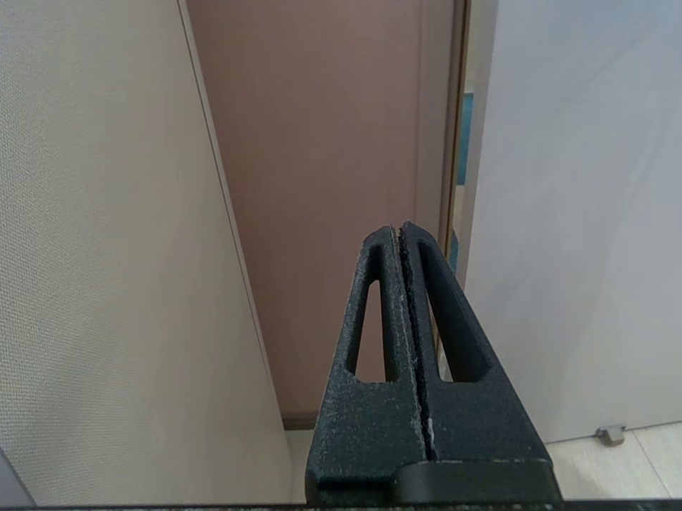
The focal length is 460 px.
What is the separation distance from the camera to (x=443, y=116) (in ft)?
1.969

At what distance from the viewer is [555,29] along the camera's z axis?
0.446 metres

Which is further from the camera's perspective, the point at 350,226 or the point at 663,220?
the point at 350,226

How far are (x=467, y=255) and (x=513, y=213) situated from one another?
7.9 cm

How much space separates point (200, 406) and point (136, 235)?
7.45 inches

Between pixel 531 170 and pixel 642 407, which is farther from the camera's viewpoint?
pixel 642 407

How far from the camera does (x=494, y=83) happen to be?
475 mm

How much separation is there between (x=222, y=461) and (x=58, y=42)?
1.341 feet

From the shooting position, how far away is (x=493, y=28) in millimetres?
444

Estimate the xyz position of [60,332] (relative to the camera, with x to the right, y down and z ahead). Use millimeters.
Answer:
(-147, 40, 244)

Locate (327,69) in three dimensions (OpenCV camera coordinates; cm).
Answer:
(-1.6, -23.3, 57.8)

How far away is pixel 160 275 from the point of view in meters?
0.373

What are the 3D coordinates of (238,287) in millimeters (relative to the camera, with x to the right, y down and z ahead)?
(-134, 42, 610)

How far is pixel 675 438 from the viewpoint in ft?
2.715

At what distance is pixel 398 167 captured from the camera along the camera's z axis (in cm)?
65.6

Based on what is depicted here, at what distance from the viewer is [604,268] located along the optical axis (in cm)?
61.2

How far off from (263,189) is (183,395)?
1.138 feet

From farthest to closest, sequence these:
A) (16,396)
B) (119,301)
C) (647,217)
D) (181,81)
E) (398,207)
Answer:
1. (398,207)
2. (647,217)
3. (181,81)
4. (119,301)
5. (16,396)

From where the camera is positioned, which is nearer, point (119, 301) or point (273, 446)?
point (119, 301)

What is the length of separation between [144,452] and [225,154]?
1.374ft

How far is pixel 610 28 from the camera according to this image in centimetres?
44.5

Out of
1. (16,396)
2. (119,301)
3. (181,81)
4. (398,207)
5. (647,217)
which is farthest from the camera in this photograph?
(398,207)

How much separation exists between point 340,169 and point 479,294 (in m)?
0.261
